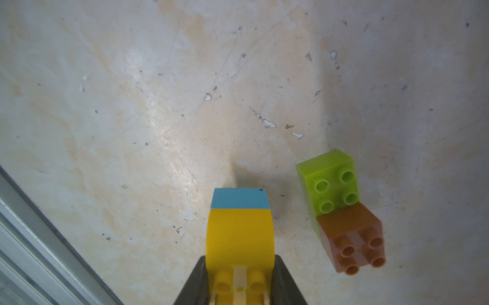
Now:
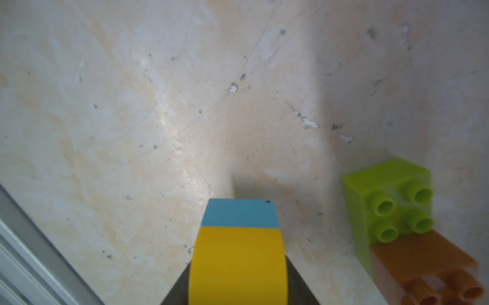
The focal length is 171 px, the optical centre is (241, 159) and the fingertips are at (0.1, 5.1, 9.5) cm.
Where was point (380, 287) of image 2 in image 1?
[326, 249]
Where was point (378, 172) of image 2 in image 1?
[320, 161]
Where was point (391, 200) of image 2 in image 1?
[325, 181]
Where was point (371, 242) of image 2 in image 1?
[317, 214]
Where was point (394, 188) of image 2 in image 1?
[328, 171]
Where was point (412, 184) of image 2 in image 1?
[340, 168]
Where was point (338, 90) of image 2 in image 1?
[288, 99]
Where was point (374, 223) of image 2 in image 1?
[318, 199]
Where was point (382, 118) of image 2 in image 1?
[323, 119]
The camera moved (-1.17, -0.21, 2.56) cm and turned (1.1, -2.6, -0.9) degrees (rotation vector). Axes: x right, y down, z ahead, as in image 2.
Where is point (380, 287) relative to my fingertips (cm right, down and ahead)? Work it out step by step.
Match in image 1: (326, 249)
Lens distortion: small
Without the rotation = (326, 249) rotated by (-1.1, 2.6, 0.9) degrees = (335, 257)
Parallax in x = 335 - 380 = -45 px
Pixels from centre = 335 - 241 = 94 px
Depth = (focal length * move right - pixels from centre * move ahead) / parallax = (171 * (-1.17) - 94 * 2.56) / (-45) = (-200.07 - 240.64) / (-45) = -440.71 / (-45) = 9.8 cm
Right of the camera: about 8.0 cm
Down from the camera: about 6.9 cm
From the fingertips = (right, down, depth) - fingertips = (8.0, 6.9, 9.8) - (0.1, 5.1, 9.5) = (7.9, 1.8, 0.3) cm
Between the fingers? no
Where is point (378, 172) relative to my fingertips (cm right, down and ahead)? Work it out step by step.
Match in image 1: (320, 161)
Lens distortion: small
Without the rotation = (320, 161) rotated by (-1.1, 2.6, 0.9) degrees = (330, 166)
Parallax in x = 330 - 378 = -48 px
Pixels from centre = 330 - 241 = 89 px
Depth = (focal length * move right - pixels from centre * move ahead) / parallax = (171 * (-1.17) - 89 * 2.56) / (-48) = (-200.07 - 227.84) / (-48) = -427.91 / (-48) = 8.9 cm
Right of the camera = (x - centre x) * depth / focal length = (378 - 241) * 8.9 / 171 = 7.1 cm
Down from the camera = (y - centre y) * depth / focal length = (172 - 159) * 8.9 / 171 = 0.7 cm
From the fingertips = (right, down, depth) - fingertips = (7.1, 0.7, 8.9) - (0.1, 5.1, 9.5) = (7.0, -4.4, -0.6) cm
Between the fingers? no
